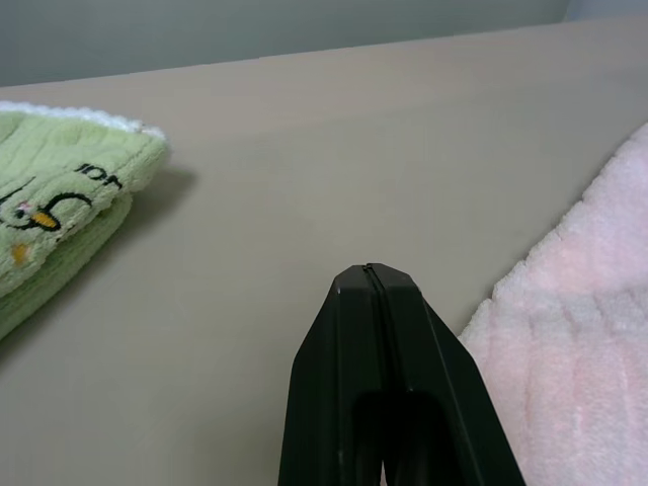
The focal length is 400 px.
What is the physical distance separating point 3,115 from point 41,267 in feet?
0.35

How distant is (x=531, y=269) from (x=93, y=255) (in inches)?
7.92

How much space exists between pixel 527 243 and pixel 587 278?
3.3 centimetres

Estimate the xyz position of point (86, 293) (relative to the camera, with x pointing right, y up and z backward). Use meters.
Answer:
(-0.105, -0.021, -0.175)

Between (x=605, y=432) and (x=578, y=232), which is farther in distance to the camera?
(x=578, y=232)

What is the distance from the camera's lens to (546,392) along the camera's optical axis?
0.421ft

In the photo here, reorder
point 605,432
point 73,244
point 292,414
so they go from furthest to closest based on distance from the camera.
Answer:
point 73,244 > point 605,432 > point 292,414

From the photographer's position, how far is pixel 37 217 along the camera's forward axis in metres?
0.15

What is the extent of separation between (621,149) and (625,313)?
15.9cm

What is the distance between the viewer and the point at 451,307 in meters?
0.16

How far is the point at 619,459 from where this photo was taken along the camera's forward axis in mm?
114

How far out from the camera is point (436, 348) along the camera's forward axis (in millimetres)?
64

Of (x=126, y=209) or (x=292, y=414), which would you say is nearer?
(x=292, y=414)

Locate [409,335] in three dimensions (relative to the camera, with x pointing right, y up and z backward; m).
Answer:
(0.014, -0.015, -0.066)

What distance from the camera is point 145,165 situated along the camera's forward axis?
0.19m

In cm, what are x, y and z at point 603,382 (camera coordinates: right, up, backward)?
(9.2, -4.5, -12.9)

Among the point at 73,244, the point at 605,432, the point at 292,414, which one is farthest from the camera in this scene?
the point at 73,244

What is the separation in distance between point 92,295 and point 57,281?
0.02 metres

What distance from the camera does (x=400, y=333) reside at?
0.215 ft

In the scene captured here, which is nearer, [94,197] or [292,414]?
[292,414]

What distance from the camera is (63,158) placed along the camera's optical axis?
0.18m

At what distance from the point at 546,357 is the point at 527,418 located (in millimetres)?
25

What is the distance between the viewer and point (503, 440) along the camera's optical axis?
56 millimetres
